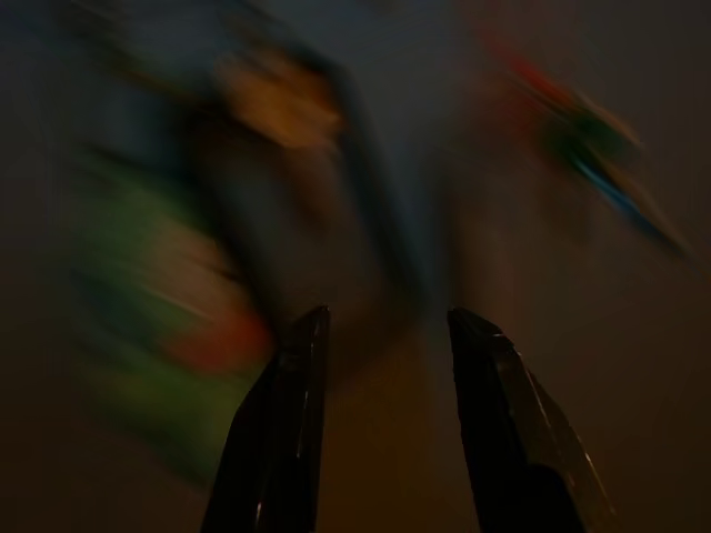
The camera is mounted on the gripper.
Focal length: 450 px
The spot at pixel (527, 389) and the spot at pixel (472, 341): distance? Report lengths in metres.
0.016 m
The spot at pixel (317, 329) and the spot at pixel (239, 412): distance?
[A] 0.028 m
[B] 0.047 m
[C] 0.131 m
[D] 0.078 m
[A]
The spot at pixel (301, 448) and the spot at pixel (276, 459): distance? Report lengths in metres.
0.004 m
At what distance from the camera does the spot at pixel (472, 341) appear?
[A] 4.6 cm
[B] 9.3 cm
[B]
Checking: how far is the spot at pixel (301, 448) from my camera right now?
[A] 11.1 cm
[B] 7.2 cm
[B]
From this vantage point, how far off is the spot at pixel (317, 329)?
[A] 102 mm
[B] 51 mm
[A]
